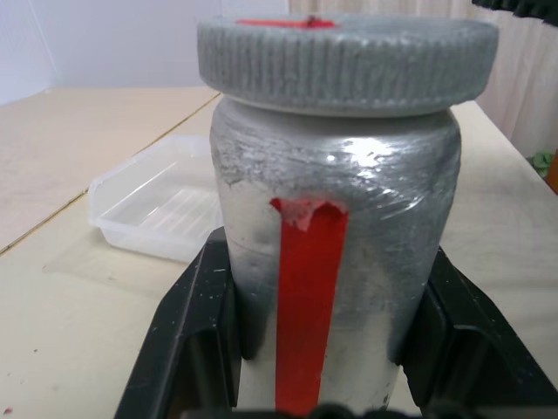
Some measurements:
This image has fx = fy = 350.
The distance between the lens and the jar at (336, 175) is 0.053m.
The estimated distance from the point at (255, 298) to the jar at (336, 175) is 0.029m.
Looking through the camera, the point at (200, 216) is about 0.266m away.
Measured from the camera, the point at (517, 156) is 0.337m away.
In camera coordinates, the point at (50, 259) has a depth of 0.233m.
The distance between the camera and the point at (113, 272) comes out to 0.219m.
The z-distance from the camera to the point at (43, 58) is 0.674m.
